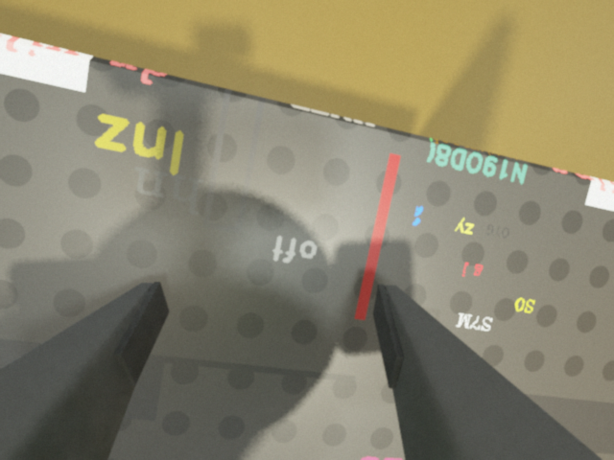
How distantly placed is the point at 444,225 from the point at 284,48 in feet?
2.31

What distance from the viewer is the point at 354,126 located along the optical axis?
113 mm

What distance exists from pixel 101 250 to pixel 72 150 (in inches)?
1.25

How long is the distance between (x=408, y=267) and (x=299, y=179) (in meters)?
0.05

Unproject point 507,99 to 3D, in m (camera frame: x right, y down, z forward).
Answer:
(0.478, -0.313, 0.793)

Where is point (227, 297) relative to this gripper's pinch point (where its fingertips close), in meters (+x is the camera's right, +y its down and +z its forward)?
(-0.016, 0.002, 0.009)

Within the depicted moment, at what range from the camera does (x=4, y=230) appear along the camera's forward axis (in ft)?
0.33

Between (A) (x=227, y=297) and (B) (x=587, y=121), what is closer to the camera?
(A) (x=227, y=297)

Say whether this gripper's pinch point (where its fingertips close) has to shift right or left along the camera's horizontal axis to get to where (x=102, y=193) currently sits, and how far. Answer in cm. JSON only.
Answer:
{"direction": "left", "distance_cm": 5.3}

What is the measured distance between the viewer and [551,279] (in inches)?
5.22

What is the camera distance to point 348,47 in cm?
72.4

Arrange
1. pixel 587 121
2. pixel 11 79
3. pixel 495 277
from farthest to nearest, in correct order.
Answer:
1. pixel 587 121
2. pixel 495 277
3. pixel 11 79

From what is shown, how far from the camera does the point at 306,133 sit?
11.1 cm

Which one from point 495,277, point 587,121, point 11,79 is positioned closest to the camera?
point 11,79

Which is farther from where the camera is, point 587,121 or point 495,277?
point 587,121

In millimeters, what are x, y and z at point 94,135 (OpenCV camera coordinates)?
(-65, -29, 102)

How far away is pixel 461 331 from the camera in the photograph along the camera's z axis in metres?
0.13

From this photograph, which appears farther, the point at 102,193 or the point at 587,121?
the point at 587,121

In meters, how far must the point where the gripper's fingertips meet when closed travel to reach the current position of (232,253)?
0.02

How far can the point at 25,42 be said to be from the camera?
0.318 ft

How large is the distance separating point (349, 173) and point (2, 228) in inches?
4.34

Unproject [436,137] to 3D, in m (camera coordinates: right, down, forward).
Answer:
(0.305, -0.217, 0.779)

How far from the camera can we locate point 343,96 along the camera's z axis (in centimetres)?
73.5

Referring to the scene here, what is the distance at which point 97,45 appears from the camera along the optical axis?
652 millimetres

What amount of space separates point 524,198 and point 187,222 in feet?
0.41

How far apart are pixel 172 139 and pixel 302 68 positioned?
689 mm
